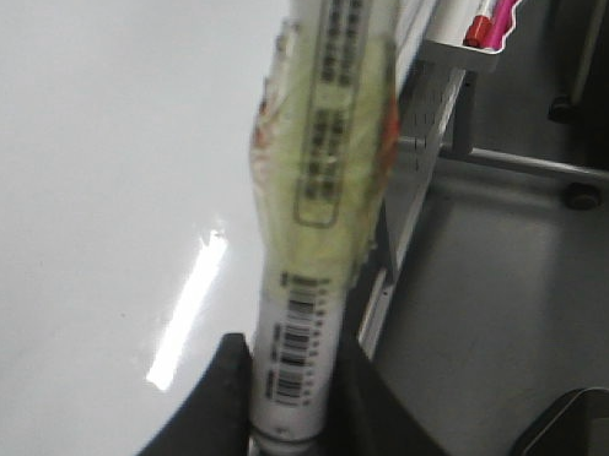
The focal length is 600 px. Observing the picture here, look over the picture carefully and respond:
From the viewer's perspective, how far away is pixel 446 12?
0.561m

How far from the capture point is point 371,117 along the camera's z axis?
79mm

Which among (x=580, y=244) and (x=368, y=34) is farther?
(x=580, y=244)

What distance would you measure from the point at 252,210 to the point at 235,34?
0.087 metres

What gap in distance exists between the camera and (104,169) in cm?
24.0

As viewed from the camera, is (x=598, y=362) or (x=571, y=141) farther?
(x=571, y=141)

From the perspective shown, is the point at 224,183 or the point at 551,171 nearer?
the point at 224,183

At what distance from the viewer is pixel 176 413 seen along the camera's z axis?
0.084 metres

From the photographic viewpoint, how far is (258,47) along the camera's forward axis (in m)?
0.291

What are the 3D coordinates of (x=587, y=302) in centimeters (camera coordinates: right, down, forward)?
(51.5, 13.5, 113.1)

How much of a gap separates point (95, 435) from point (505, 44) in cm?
47.7

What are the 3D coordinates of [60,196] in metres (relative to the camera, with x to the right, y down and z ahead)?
(-0.093, -0.012, 0.230)

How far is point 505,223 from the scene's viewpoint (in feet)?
4.026

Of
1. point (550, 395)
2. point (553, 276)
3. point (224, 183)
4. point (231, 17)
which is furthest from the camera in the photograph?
point (553, 276)

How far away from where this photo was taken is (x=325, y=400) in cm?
9.9

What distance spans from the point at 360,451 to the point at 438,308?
1.095m

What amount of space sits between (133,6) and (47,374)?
0.157 m

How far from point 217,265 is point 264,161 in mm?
173

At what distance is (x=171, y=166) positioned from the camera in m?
0.255

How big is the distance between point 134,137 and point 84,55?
1.55 inches

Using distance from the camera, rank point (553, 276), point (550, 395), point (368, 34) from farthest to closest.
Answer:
point (553, 276) → point (550, 395) → point (368, 34)

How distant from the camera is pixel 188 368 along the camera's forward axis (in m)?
0.236

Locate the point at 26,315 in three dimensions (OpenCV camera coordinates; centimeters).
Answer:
(-9.8, 3.1, 21.5)
